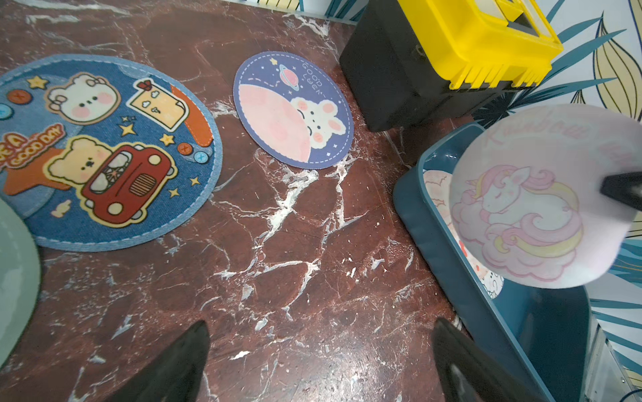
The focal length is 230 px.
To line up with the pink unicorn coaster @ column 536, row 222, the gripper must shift right.
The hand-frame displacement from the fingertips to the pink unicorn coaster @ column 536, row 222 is 0.214 metres to the right, 0.031 metres down and 0.126 metres forward.
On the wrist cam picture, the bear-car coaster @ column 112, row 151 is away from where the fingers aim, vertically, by 0.033 metres up.
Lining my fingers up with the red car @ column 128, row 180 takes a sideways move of 0.172 metres to the left.
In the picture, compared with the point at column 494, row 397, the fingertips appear higher.
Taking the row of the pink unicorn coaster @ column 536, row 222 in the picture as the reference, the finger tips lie below it.
